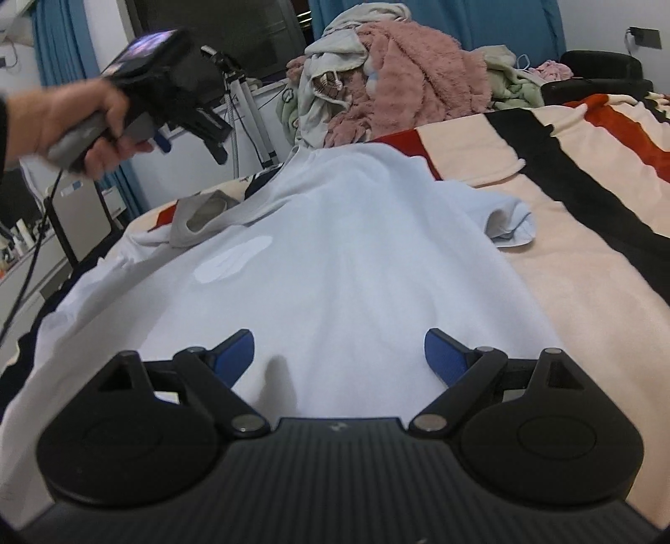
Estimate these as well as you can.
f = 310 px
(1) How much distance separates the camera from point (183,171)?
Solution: 159.8cm.
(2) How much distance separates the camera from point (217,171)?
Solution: 160.0cm.
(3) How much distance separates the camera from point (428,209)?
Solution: 24.5cm.
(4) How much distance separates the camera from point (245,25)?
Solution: 127.9cm.
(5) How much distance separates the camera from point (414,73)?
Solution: 82.9cm.
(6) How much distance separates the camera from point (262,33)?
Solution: 131.1cm.
